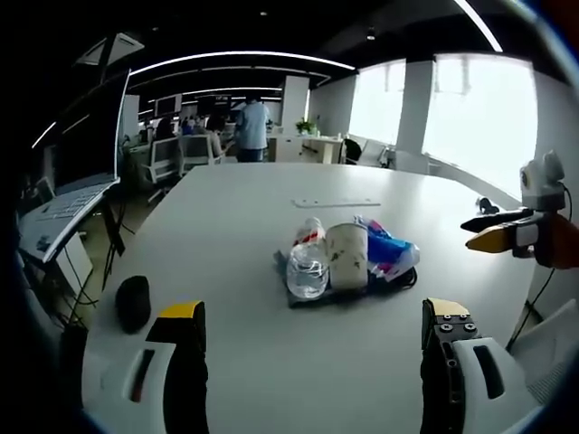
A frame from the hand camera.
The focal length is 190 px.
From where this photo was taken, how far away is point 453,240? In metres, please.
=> 0.449 m
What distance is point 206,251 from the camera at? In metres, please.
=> 0.323 m
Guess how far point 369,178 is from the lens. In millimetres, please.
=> 934 mm
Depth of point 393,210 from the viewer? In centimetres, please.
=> 59.4 cm
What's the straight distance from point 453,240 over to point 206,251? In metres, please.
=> 0.643 m
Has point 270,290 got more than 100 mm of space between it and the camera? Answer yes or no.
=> Yes
